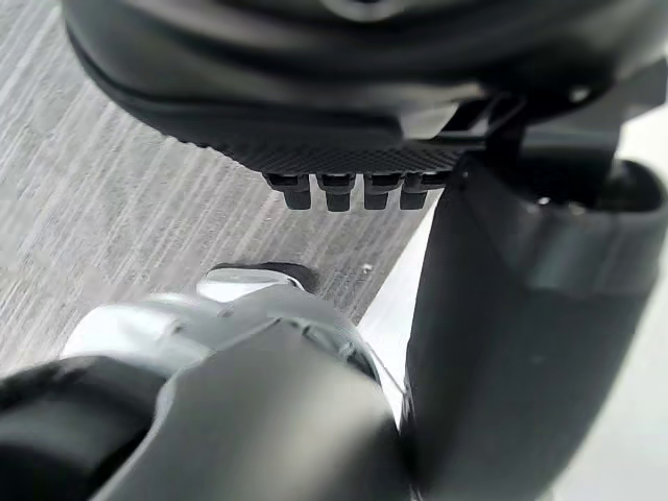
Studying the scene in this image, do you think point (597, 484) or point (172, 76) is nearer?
point (172, 76)

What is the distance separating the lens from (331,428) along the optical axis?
0.218 feet

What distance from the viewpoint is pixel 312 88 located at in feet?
0.16

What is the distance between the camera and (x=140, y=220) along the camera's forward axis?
537mm

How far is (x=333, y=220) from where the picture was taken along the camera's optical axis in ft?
1.91

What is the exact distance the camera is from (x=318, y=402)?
7.0 centimetres

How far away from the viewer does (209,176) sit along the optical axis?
54.5 centimetres

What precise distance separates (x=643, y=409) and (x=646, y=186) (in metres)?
0.20

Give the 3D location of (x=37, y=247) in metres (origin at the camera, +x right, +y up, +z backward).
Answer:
(-0.524, 0.031, -0.519)

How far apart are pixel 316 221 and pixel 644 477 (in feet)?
1.68

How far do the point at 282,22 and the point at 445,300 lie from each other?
5.0cm

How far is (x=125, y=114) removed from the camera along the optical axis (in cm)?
51.7

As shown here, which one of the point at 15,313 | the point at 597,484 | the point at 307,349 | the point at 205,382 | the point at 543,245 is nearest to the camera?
the point at 543,245

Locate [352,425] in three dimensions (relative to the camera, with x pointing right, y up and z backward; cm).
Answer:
(0.1, -3.6, -7.1)

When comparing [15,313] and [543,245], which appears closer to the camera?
[543,245]

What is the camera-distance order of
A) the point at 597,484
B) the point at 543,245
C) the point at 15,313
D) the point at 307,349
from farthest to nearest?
the point at 15,313, the point at 597,484, the point at 307,349, the point at 543,245

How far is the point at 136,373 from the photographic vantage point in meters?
0.08

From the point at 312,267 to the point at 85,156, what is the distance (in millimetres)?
419

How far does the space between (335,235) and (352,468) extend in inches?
21.03

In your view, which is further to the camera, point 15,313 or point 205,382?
point 15,313

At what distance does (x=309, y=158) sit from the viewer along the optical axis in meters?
0.07

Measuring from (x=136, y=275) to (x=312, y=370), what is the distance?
590 millimetres

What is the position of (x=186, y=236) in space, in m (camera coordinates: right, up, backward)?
(-0.286, 0.053, -0.550)
